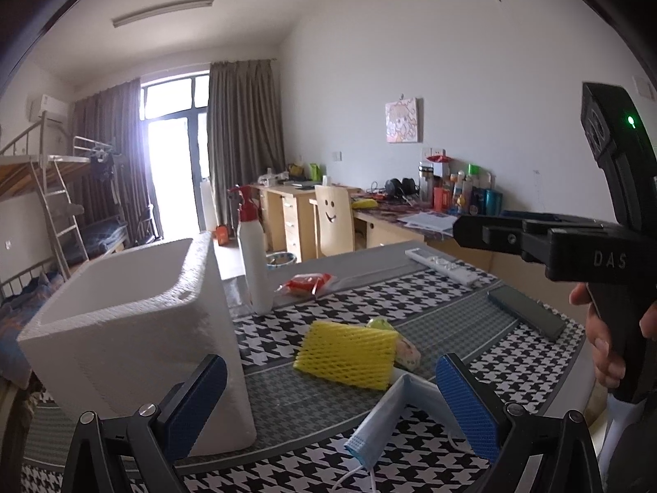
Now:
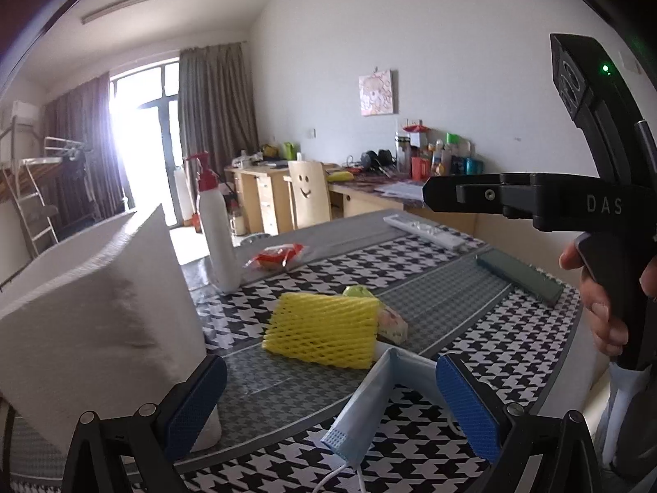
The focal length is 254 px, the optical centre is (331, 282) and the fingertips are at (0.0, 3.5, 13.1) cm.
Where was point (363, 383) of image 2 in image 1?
[381, 401]
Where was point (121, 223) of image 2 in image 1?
[182, 253]
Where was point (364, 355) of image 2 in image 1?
[382, 378]
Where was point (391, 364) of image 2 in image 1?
[404, 387]
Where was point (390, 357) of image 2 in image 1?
[404, 382]
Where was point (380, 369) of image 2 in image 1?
[395, 390]
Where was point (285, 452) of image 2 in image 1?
[310, 455]
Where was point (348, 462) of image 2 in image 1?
[363, 465]
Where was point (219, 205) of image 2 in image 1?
[259, 236]
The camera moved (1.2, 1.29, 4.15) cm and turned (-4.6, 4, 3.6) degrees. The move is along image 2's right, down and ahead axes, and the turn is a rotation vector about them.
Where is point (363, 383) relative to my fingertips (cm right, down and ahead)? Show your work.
In image 1: (381, 401)
Lens distortion: too large to triangulate
Depth by eye ≈ 16.6 cm
Right of the camera ≈ 2.3 cm
Down from the camera ≈ 7.0 cm
From the fingertips = (right, down, depth) − fingertips = (2.3, 7.0, 16.6) − (0.0, 3.5, 13.1) = (2.3, 3.5, 3.5) cm
Between the fingers? no
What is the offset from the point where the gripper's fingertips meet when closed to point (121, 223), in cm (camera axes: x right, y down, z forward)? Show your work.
In image 1: (182, 253)
Lens distortion: too large to triangulate
Depth by eye ≈ 17.8 cm
Right of the camera ≈ -20.3 cm
Down from the camera ≈ -5.6 cm
From the fingertips = (right, down, depth) − fingertips = (-20.3, -5.6, 17.8) − (0.0, 3.5, 13.1) = (-20.3, -9.1, 4.7) cm
Between the fingers? no
